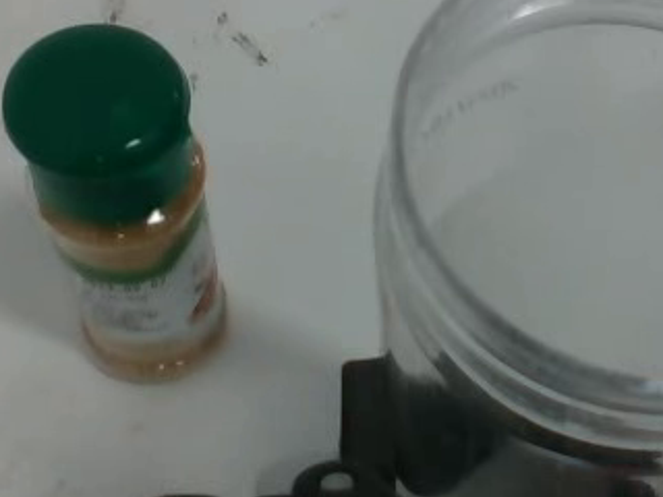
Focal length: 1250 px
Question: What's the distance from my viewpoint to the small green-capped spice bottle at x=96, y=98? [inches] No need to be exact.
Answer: Approximately 10 in.

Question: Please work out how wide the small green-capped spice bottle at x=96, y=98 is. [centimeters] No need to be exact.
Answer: Approximately 3 cm.

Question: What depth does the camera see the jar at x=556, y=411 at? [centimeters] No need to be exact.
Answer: Approximately 15 cm.

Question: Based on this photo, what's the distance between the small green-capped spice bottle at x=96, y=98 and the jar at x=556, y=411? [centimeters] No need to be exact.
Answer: Approximately 13 cm.

